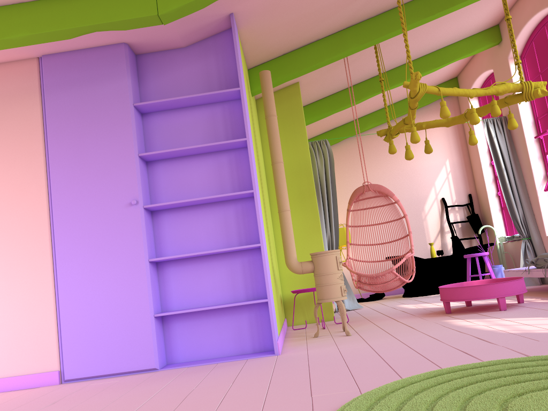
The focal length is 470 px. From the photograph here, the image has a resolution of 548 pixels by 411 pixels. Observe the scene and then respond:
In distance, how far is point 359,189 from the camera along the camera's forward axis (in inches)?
229

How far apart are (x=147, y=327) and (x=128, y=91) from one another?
2085 millimetres

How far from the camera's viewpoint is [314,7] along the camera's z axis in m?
4.84

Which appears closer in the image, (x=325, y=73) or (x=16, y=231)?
(x=16, y=231)

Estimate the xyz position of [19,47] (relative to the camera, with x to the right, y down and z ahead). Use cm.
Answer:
(-225, -144, 419)

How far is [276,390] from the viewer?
269 cm

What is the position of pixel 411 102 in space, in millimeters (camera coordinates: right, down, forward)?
(1382, -1088, 4759)

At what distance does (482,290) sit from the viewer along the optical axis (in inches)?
189

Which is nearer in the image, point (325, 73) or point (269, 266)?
point (269, 266)

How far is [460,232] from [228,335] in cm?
659

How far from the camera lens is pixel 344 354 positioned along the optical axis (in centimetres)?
355

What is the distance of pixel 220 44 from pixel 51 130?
1.75 m

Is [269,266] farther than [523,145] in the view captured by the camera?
No

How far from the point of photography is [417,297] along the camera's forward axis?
7.95 m

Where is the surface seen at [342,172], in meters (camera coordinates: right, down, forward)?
(1.39, -0.79, 9.62)

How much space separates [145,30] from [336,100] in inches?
156

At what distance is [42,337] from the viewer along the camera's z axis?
13.3 ft

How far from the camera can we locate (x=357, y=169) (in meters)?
9.61

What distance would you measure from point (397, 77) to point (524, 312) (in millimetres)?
4355

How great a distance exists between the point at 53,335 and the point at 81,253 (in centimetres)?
73

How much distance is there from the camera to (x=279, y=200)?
4.85 meters

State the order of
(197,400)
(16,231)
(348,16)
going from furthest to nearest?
(348,16) > (16,231) > (197,400)

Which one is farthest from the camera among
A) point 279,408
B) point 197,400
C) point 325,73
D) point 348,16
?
point 325,73
